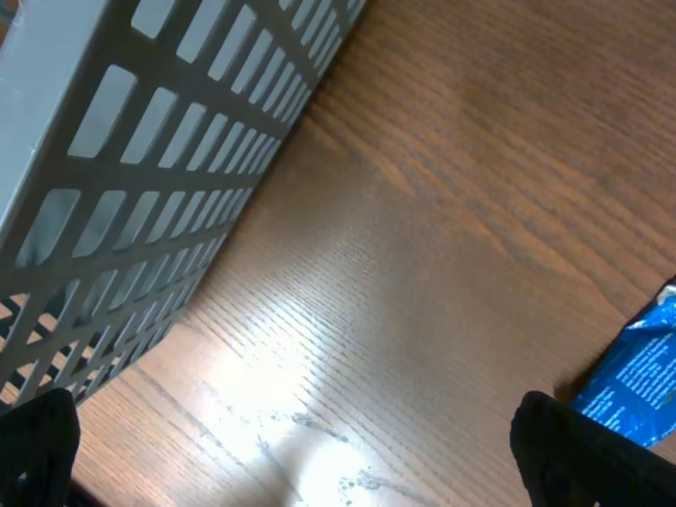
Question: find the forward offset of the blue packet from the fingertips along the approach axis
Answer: 14.5 centimeters

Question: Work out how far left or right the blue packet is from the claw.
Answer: right 22.9 centimeters

